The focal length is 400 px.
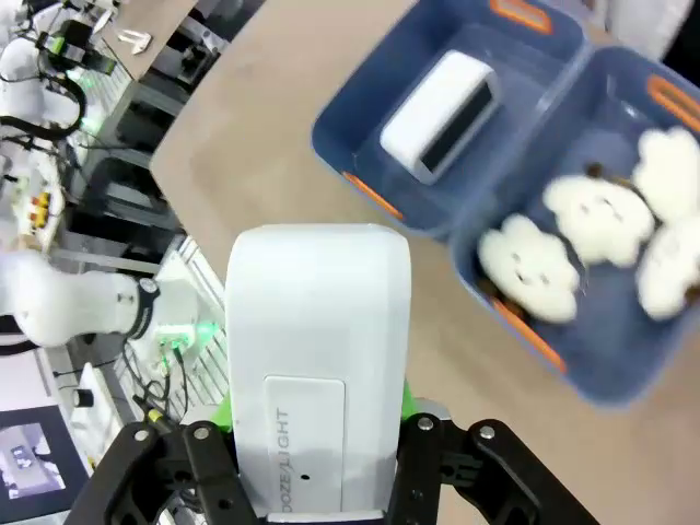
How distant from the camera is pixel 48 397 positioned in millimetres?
802

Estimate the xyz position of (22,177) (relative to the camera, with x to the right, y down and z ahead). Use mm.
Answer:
(-2035, -574, 1813)

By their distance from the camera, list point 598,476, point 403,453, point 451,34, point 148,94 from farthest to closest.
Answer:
point 148,94 → point 451,34 → point 598,476 → point 403,453

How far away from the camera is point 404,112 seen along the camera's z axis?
1.223 ft

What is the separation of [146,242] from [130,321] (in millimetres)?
1739

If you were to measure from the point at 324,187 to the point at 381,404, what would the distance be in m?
0.434

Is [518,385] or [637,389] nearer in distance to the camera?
[637,389]

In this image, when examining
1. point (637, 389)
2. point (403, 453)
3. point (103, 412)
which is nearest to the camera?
point (403, 453)

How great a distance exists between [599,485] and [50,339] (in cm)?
74.3

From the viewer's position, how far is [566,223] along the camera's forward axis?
31.5 cm

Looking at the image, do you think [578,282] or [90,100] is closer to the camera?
[578,282]

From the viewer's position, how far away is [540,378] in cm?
34.7

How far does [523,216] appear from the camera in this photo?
369mm

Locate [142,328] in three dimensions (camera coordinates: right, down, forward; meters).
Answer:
(-0.398, 0.112, 0.685)

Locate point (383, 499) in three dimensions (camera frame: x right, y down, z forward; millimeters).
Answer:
(10, 67, 104)

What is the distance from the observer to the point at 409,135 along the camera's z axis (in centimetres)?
36.6

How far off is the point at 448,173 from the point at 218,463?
39.4 cm

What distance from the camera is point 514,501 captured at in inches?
3.25

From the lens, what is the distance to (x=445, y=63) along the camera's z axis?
35.8cm

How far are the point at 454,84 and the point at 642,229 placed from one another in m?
0.223

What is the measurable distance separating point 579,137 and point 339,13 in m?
0.431

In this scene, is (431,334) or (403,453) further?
(431,334)

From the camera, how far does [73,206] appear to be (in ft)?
4.785
